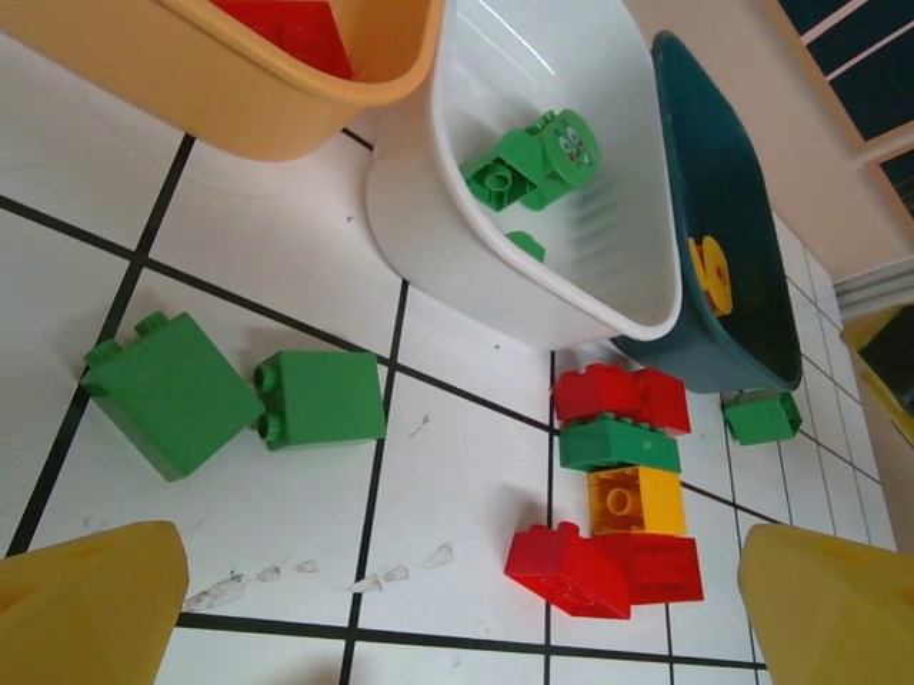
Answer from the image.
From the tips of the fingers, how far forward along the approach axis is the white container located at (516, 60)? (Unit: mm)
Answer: Approximately 342 mm.
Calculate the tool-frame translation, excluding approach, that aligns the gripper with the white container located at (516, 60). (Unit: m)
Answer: To line the gripper up with the white container located at (516, 60) in its own frame, it should move 0.037 m right and 0.076 m up.
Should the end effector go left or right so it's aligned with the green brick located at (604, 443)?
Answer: Confirmed: right.
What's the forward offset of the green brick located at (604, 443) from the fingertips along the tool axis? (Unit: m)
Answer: Roughly 0.153 m.
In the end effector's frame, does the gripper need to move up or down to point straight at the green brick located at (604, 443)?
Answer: In the tool frame, the vertical direction toward the green brick located at (604, 443) is down.
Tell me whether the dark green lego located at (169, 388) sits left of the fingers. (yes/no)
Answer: Yes.
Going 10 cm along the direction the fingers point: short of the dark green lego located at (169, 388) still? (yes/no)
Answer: No.
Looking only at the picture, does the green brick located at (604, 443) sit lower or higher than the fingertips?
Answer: The green brick located at (604, 443) is higher in the picture.
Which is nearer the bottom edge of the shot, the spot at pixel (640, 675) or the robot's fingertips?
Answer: The spot at pixel (640, 675) is nearer the bottom of the shot than the robot's fingertips.
